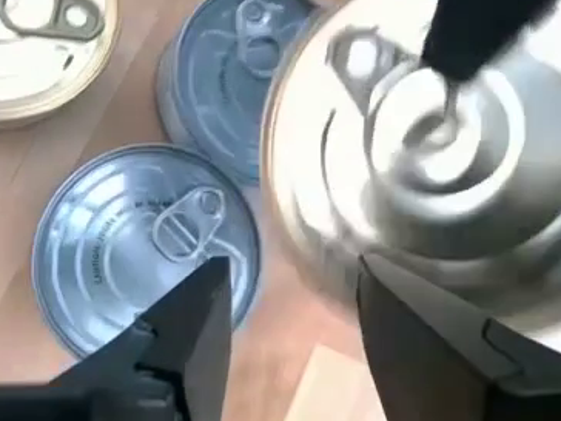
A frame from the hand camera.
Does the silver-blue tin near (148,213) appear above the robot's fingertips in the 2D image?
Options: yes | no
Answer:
yes
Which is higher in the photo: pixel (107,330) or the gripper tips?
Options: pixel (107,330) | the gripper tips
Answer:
the gripper tips
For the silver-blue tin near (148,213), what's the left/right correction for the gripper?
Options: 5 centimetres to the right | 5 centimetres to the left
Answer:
5 centimetres to the left
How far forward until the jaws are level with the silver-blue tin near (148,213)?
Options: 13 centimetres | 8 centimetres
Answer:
8 centimetres
